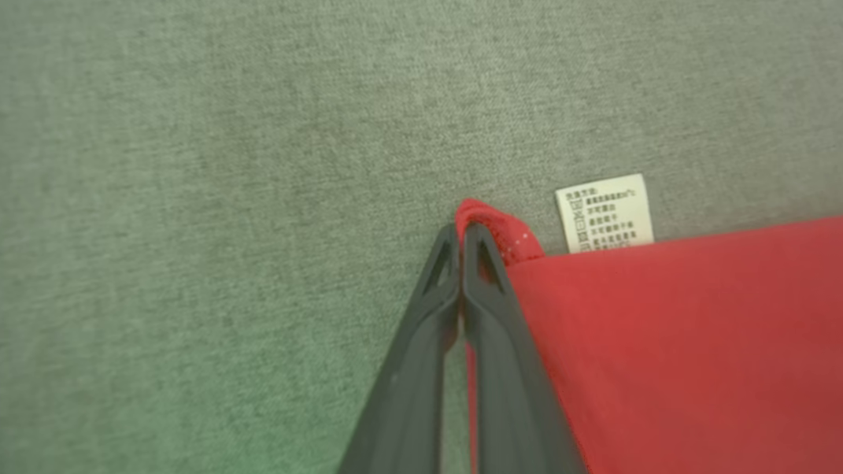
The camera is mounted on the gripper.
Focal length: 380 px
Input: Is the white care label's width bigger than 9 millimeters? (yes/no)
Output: Yes
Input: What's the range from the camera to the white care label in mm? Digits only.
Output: 114
